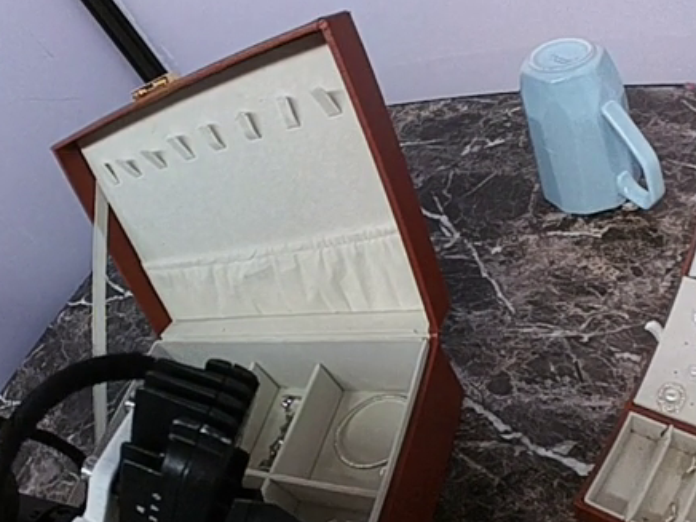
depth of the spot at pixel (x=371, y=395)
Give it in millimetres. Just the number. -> 352
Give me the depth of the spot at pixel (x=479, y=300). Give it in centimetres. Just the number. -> 37.6
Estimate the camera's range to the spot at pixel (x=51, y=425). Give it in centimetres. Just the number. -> 49.3
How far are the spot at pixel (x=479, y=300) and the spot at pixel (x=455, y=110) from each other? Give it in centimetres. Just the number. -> 26.8
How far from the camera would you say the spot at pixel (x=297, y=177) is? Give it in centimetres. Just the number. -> 29.9
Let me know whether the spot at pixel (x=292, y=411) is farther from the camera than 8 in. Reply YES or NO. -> YES.
